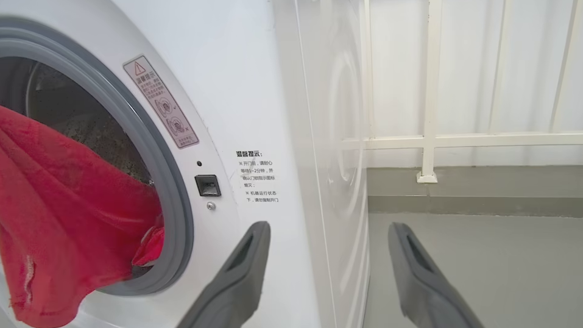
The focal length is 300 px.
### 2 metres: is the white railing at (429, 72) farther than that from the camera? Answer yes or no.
no

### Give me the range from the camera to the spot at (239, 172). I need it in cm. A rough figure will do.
26

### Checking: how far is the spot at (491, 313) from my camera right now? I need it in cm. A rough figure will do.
61

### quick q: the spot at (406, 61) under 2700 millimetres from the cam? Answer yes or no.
yes

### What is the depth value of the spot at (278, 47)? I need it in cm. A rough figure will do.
22

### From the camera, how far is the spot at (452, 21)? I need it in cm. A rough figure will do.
107

